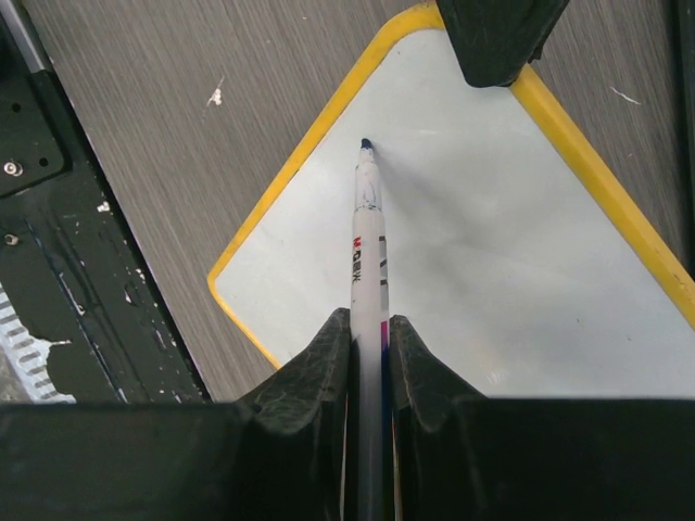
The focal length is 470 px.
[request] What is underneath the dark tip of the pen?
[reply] a white board with yellow edging
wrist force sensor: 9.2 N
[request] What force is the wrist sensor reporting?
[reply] 9.2 N
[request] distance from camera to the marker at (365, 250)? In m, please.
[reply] 0.13
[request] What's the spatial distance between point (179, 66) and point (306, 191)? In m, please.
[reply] 0.20
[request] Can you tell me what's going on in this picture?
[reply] A black gripper holds a white marker with a dark tip over a yellow-edged white board on a grey streaked surface, with a black metal part at the left.
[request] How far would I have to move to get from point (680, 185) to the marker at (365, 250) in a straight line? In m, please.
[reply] 0.32
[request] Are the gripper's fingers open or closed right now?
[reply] closed around a marker
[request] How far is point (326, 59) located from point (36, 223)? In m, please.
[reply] 0.25
